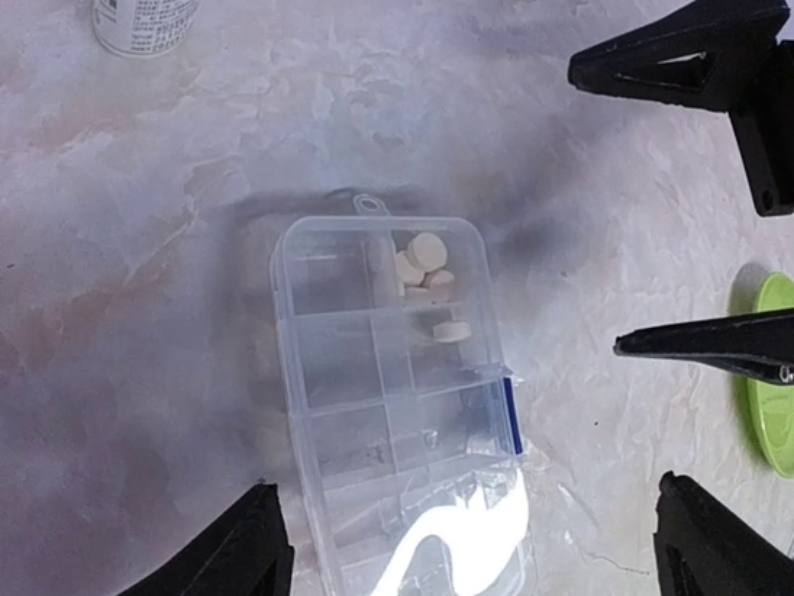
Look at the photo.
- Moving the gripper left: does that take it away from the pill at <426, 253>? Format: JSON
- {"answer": false}
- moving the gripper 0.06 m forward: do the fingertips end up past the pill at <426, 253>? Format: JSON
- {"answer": false}
